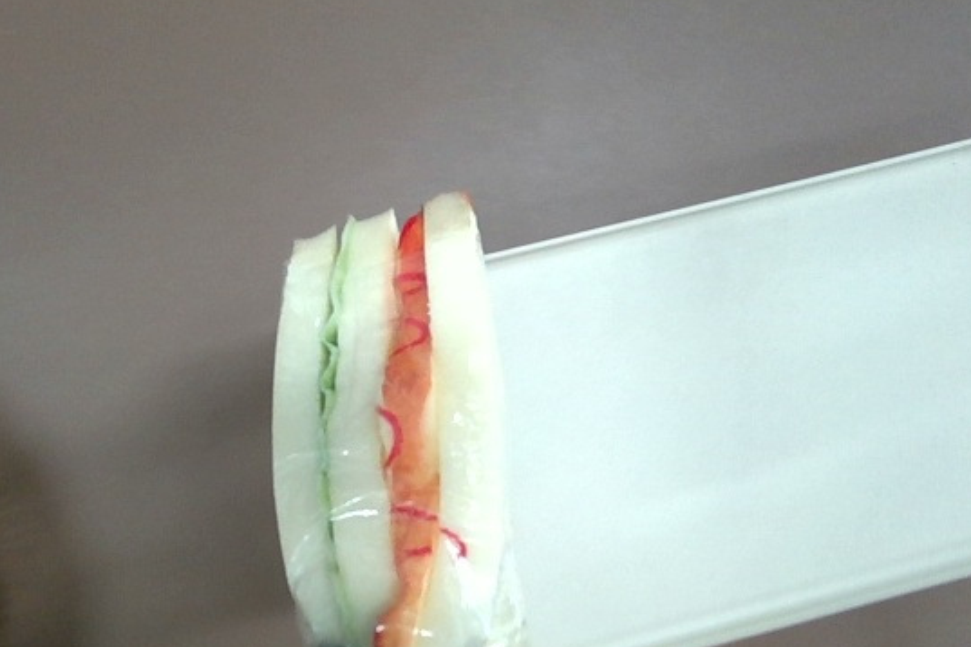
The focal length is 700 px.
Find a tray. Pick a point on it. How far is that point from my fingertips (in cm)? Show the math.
Where the fingertips would meet: pixel (399, 646), depth ≈ 16.3 cm
Tray: pixel (771, 393), depth ≈ 42.0 cm
Forward = object depth - fingertip depth = 42.0 - 16.3 = 25.7 cm
Right of the fingertips ≈ 20.4 cm
Down from the fingertips ≈ -6.9 cm
Total distance = √(forward² + right² + down²) = √(25.7² + 20.4² + (-6.9)²) = 33.5 cm
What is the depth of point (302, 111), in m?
0.366
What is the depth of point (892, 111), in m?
0.393
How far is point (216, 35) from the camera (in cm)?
35.5
